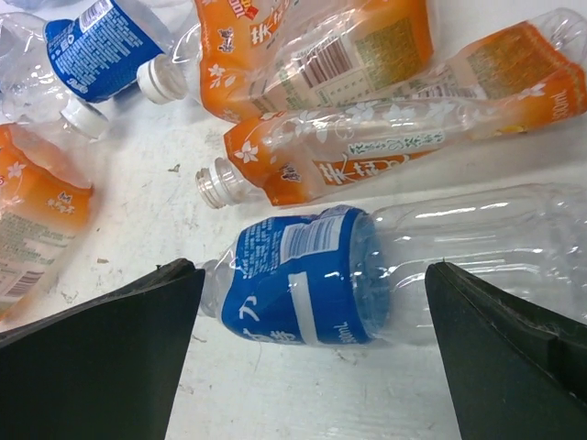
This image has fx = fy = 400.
**Which of point (134, 66) and the blue label at pixel (329, 284) is at the greater distance from the camera? Reply in plain English.**
Point (134, 66) is deeper.

**So how far away from us is point (408, 398) in this picture? Reply in plain English.**
Its depth is about 20.0 centimeters.

**Tell me the distance between the camera and point (256, 187). Reply in plain English.**
It's 24.7 centimeters away.

